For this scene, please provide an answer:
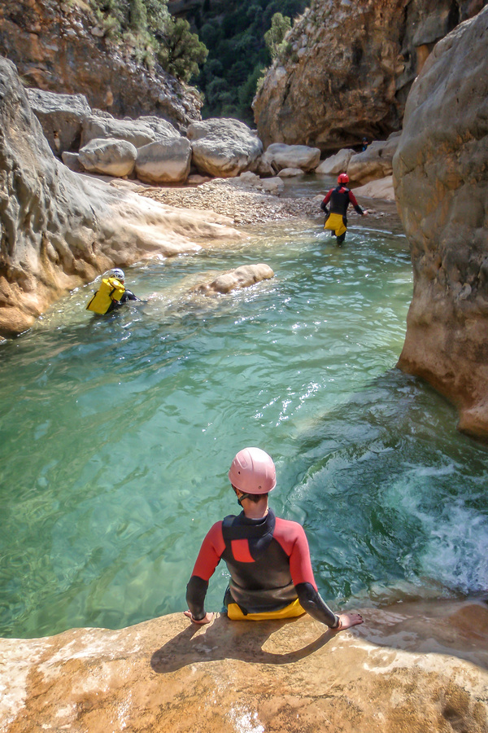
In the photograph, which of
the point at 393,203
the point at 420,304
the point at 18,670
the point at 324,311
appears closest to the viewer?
the point at 18,670

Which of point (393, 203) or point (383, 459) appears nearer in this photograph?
point (383, 459)

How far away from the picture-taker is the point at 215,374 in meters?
5.19

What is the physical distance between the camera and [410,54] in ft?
60.3

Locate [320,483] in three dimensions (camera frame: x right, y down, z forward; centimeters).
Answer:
(59, 89, 349)

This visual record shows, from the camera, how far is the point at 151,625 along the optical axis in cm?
229

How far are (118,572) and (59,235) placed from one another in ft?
21.3

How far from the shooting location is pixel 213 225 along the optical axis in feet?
38.5

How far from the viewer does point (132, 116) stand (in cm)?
2486

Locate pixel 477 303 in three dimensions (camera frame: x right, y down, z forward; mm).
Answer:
(1829, -493, 3566)

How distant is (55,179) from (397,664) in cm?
831

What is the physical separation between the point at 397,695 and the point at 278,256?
9133 millimetres

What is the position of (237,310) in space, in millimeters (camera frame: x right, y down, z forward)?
(-106, -857, 7012)

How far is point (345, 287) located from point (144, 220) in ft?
17.1

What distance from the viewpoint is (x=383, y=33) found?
1934 centimetres

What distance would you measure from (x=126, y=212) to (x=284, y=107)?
18833 millimetres

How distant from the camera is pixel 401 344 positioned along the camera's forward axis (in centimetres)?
573

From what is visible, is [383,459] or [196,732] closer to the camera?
[196,732]

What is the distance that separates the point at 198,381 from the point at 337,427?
5.53ft

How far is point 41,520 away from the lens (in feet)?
10.7

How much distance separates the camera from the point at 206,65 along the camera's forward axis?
42000 mm

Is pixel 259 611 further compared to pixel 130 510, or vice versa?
pixel 130 510

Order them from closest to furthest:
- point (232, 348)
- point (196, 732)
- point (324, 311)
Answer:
point (196, 732) < point (232, 348) < point (324, 311)
